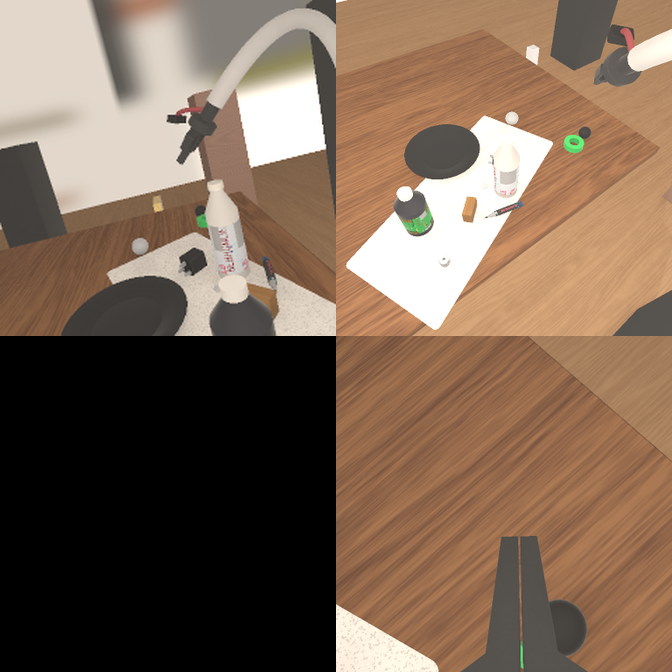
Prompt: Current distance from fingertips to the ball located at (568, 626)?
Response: Looks like 151 mm.

